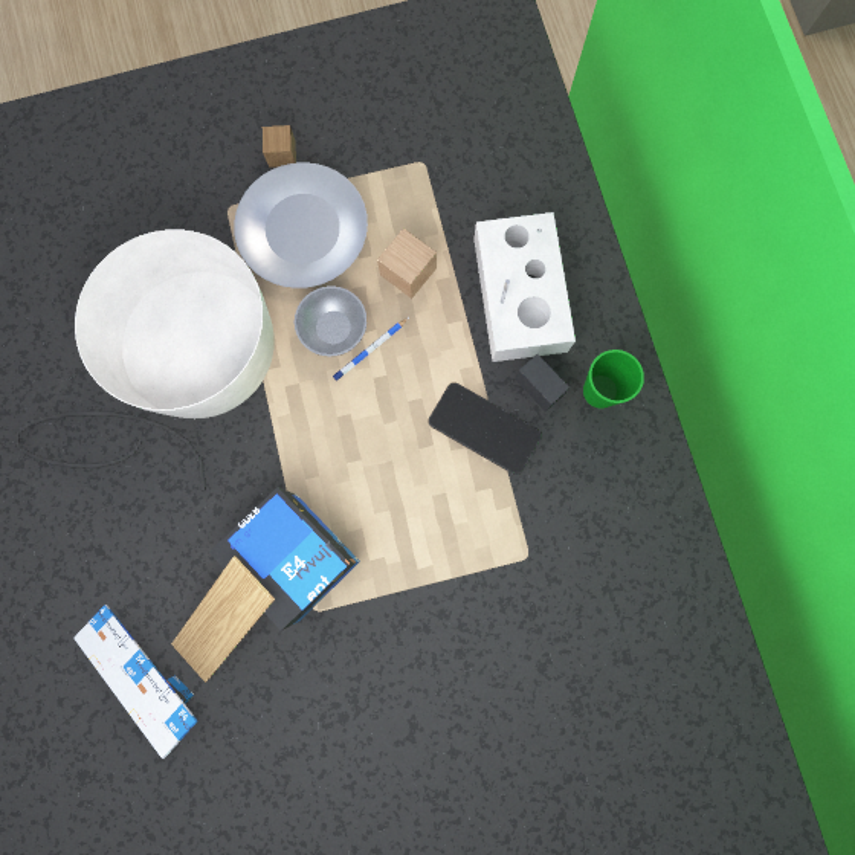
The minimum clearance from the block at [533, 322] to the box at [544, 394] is 9 mm.
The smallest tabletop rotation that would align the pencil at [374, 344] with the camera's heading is 52 degrees.
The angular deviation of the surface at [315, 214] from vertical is 90 degrees.
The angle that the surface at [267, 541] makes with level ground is 0 degrees.
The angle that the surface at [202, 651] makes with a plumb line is 49 degrees.
